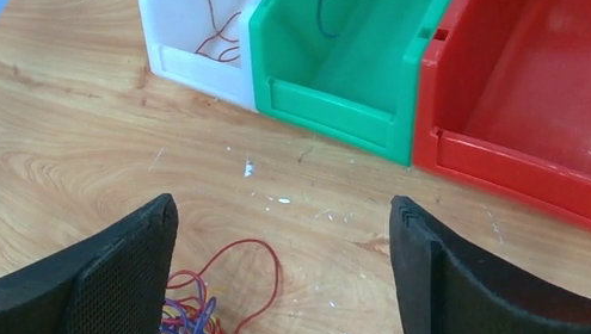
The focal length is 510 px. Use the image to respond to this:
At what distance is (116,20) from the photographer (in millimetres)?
536

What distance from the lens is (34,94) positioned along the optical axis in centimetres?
54.9

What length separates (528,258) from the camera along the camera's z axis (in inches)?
10.82

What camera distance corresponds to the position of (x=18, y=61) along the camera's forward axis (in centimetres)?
59.3

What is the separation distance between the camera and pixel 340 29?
0.39 metres

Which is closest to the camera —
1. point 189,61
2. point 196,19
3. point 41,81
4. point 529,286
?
point 529,286

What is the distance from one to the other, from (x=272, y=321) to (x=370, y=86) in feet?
0.56

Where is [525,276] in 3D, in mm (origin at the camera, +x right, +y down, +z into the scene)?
(40, 19, 90)

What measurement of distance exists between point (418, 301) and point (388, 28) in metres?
0.29

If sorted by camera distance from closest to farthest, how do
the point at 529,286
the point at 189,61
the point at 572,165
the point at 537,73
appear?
the point at 529,286
the point at 572,165
the point at 537,73
the point at 189,61

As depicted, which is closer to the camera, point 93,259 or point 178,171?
point 93,259

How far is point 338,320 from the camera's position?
30.9 centimetres

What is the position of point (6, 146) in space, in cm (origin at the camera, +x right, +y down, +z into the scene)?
(-30.0, -2.2, 53.5)

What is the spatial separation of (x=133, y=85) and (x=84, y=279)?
421 millimetres

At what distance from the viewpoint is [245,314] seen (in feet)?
1.11

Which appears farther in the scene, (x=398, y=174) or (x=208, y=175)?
(x=208, y=175)

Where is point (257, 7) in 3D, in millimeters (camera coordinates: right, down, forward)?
(-24, -103, 326)

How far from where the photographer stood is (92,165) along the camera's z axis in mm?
463

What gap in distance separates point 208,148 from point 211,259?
9.1cm

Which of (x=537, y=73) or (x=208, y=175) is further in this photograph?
(x=208, y=175)

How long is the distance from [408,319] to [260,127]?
282mm

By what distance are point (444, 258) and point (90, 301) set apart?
6.4 centimetres

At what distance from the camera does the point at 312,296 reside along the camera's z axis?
1.055ft
